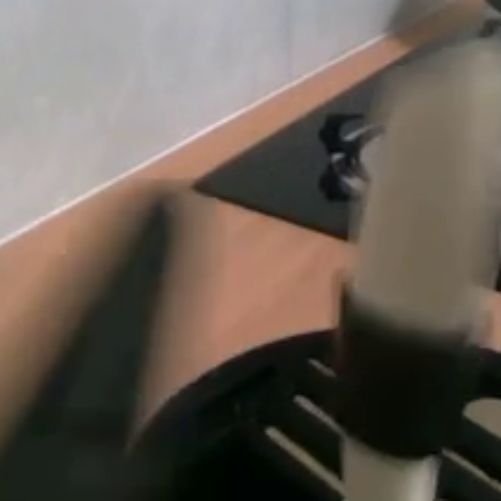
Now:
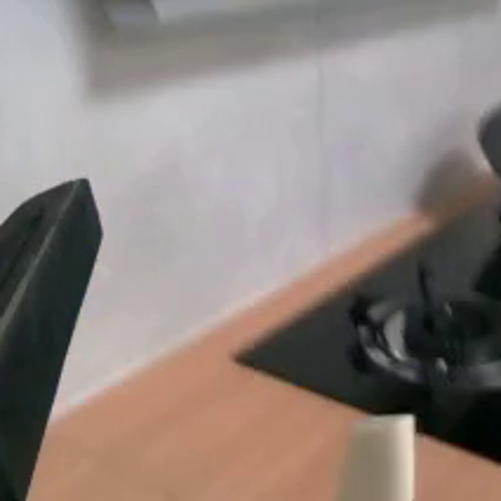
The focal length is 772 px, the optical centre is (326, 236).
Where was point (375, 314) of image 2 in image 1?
[349, 140]
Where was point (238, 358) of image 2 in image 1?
[201, 188]
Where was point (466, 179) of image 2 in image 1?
[441, 2]
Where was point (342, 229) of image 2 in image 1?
[308, 51]
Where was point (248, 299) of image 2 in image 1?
[206, 128]
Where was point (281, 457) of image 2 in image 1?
[252, 289]
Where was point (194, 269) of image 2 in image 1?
[143, 90]
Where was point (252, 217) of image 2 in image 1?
[207, 32]
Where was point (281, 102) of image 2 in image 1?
out of view
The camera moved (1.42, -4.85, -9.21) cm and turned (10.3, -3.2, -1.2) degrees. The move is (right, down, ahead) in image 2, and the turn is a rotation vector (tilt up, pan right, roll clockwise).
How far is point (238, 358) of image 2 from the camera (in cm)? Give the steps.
Match in image 1: (201, 188)
Lens distortion: small
Corrected for the turn = (201, 188) rotated by (-10.3, 3.2, 1.2) degrees = (244, 325)
Parallax in y = 325 − 358 = -33 px
Pixels from centre = 325 − 236 = 89 px
Depth = (focal length × move down − pixels from centre × move ahead) ÷ parallax = (772 × (-4.85) − 89 × (-9.21)) ÷ (-33) = (-3744.2 − (-819.69)) ÷ (-33) = -2924.51 ÷ (-33) = 88.6 cm
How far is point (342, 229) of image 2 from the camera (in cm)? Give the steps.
Match in image 1: (308, 51)
Lens distortion: small
Corrected for the turn = (308, 51) rotated by (-10.3, 3.2, 1.2) degrees = (353, 193)
Parallax in y = 193 − 229 = -36 px
Pixels from centre = 193 − 236 = -43 px
Depth = (focal length × move down − pixels from centre × move ahead) ÷ parallax = (772 × (-4.85) − (-43) × (-9.21)) ÷ (-36) = (-3744.2 − 396.03) ÷ (-36) = -4140.23 ÷ (-36) = 115.0 cm
